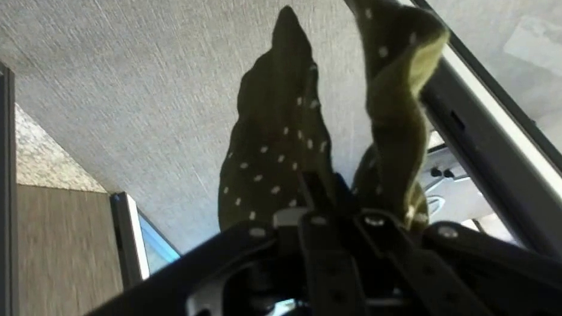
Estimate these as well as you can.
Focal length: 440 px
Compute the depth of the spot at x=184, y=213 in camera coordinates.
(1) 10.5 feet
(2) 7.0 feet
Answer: 1
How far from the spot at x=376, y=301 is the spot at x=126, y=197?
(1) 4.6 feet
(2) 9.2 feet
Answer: 2
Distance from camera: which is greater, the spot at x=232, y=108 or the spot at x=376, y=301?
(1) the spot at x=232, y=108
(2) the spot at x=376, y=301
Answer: 1
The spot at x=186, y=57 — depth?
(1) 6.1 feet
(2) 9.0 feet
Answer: 1
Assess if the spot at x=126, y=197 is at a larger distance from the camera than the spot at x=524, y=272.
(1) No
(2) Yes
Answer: 2
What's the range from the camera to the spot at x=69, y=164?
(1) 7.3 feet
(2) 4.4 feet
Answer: 1
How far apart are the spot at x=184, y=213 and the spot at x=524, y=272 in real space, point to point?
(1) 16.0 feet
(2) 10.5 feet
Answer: 2
